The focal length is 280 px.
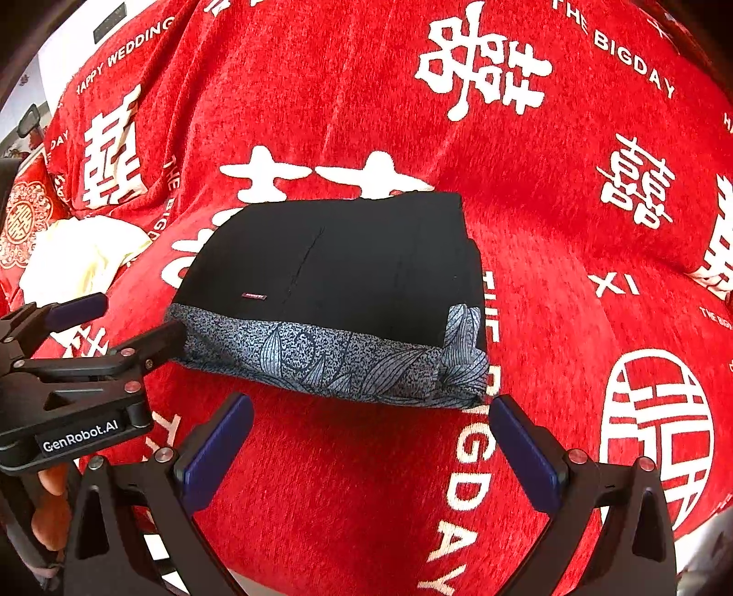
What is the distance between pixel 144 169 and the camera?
43.9 centimetres

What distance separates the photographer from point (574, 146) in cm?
28.8

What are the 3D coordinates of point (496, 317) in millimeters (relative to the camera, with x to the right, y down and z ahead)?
(131, 4, 269)

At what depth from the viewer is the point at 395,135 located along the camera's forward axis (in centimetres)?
33.6

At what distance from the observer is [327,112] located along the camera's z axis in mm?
329

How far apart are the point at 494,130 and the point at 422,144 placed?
104mm

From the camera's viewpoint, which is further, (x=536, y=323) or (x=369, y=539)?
(x=536, y=323)

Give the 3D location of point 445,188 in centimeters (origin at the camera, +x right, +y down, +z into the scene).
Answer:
(10.9, -17.7, 36.7)

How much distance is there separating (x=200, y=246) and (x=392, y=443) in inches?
14.52

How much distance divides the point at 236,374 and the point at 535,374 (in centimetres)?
27.2

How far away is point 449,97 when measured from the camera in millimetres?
288

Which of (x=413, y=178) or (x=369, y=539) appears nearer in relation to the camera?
(x=369, y=539)

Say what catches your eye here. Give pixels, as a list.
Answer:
- patterned red cushion (25,221)

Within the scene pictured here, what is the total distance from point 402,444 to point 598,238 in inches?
18.57

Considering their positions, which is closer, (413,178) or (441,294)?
(441,294)

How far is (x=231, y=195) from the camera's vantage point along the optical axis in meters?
0.439

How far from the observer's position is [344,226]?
25.1 centimetres

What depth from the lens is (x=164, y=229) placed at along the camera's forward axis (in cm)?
46.3
